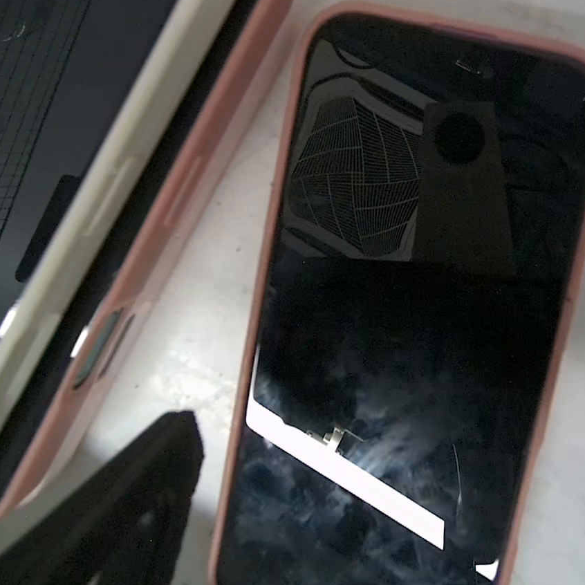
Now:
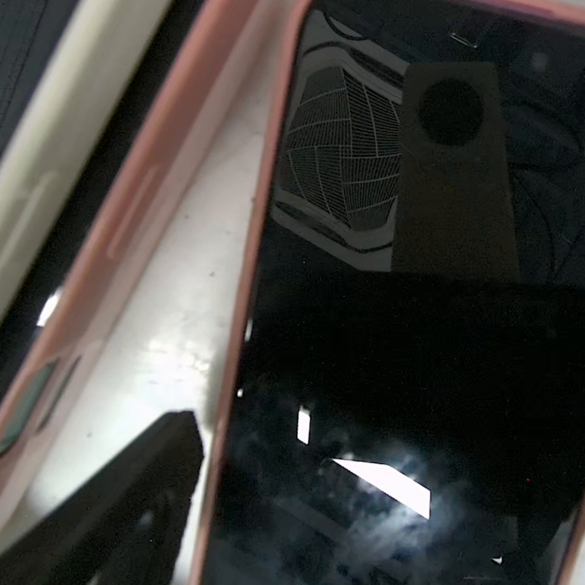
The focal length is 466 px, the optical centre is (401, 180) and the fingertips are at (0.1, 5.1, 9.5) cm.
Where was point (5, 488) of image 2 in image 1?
[76, 417]
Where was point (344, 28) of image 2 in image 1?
[351, 58]
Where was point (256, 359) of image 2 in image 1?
[273, 324]
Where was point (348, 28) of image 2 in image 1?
[355, 58]
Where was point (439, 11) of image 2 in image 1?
[413, 37]
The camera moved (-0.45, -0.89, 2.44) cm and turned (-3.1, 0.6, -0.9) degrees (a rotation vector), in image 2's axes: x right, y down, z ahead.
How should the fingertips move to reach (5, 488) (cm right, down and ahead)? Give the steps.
Same point in image 1: (76, 417)
Lens distortion: small
With the camera's turn undone = (76, 417) rotated by (3.1, -0.6, 0.9) degrees = (74, 383)
Parallax in y = 383 - 488 = -105 px
Pixels from centre = 383 - 180 = 203 px
Depth = (focal length * move down - pixels from centre * move ahead) / parallax = (466 * (-0.89) - 203 * 2.44) / (-105) = (-414.74 - 495.32) / (-105) = -910.06 / (-105) = 8.7 cm
Right of the camera ~ -7.4 cm
Down from the camera ~ 5.4 cm
Offset = (right, down, depth) - fingertips = (-7.4, 5.4, 8.7) - (0.1, 5.1, 9.5) = (-7.5, 0.3, -0.8) cm
Is that point where the fingertips would close? no
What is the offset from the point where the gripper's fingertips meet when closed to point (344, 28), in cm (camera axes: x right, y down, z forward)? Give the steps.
Same point in image 1: (351, 58)
Lens distortion: small
With the camera's turn undone = (351, 58) rotated by (3.1, -0.6, 0.9) degrees = (347, 30)
Parallax in x = 347 - 344 = 3 px, too small to triangulate
Estimated depth ~ 8.4 cm
Right of the camera ~ -1.0 cm
Down from the camera ~ -2.5 cm
Offset = (right, down, depth) - fingertips = (-1.0, -2.5, 8.4) - (0.1, 5.1, 9.5) = (-1.1, -7.6, -1.1) cm
Is that point where the fingertips would close? no
